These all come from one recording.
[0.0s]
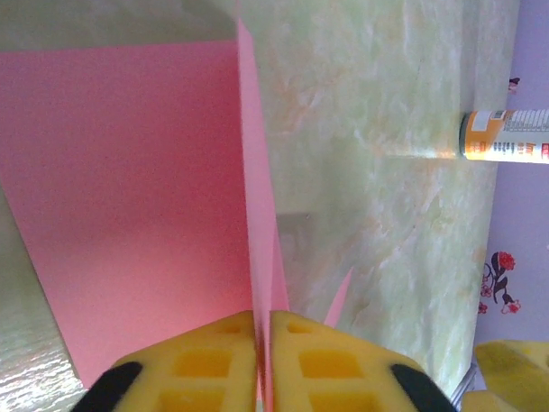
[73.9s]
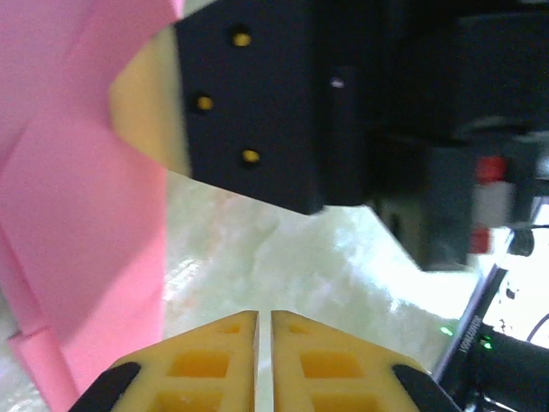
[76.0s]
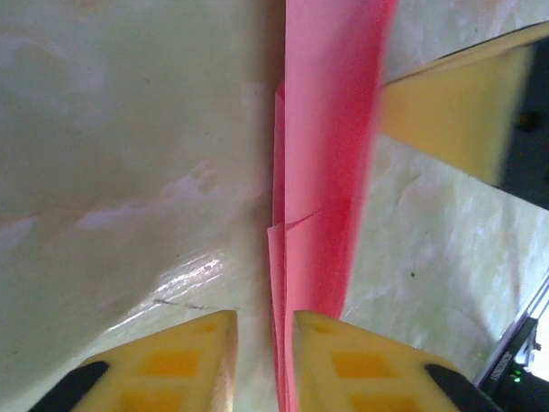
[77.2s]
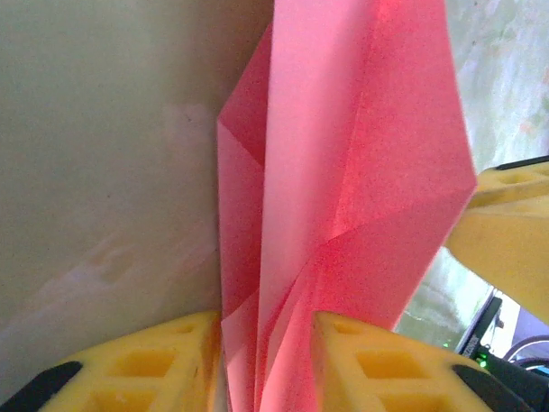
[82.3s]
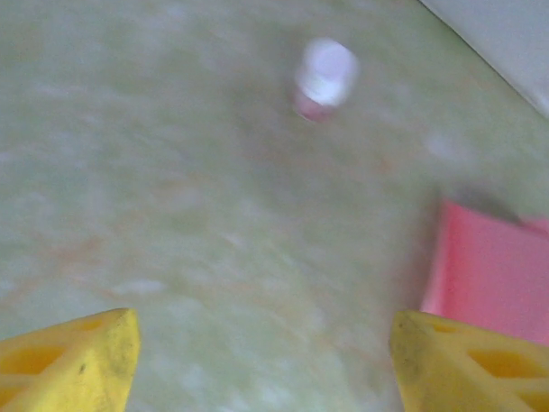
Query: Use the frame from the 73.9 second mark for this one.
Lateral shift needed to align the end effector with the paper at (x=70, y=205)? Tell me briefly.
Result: Estimate: 5.9 cm to the left.
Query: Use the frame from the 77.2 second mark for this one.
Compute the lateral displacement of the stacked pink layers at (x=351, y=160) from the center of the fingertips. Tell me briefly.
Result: Probably 2.3 cm to the right.
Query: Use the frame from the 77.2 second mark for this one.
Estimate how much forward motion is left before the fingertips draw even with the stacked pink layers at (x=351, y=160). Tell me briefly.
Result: Estimated 2.1 cm.
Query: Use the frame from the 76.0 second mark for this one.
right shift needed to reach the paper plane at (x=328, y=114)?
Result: yes
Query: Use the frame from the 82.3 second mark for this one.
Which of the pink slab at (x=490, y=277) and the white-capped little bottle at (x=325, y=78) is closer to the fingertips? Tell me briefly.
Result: Looks like the white-capped little bottle.
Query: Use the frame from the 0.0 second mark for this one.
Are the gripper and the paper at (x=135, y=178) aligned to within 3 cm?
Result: no
